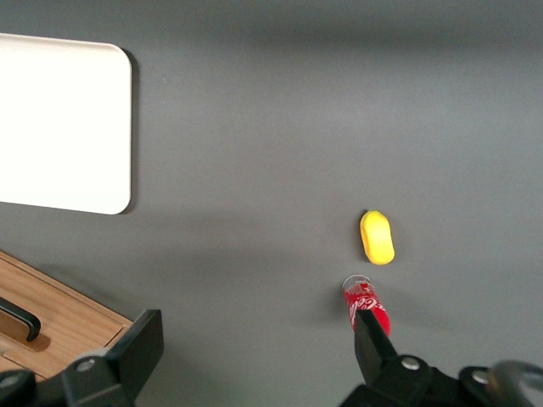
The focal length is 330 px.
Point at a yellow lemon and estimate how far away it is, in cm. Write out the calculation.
Location: (374, 224)
Edges: (372, 211), (381, 265)
Size in the image = sqrt((381 - 372)^2 + (265 - 211)^2) = 55 px
True size: about 8.4 cm
Distance from the camera = focal length * true size / size in the image = 330 * 8.4 / 55 = 50.4 cm
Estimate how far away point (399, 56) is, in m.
0.474
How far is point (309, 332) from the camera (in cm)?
57.2
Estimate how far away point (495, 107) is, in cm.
48.1
